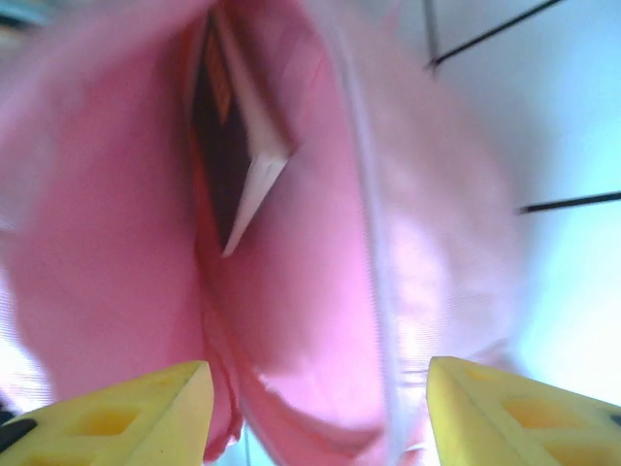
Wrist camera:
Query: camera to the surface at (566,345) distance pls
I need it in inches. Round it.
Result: 7 inches
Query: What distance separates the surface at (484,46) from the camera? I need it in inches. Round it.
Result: 8 inches
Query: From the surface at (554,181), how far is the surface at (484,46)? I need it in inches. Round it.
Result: 3 inches
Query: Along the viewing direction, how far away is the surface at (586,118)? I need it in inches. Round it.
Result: 7 inches
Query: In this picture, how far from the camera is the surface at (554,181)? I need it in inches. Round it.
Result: 8 inches
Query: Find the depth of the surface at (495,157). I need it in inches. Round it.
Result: 8 inches
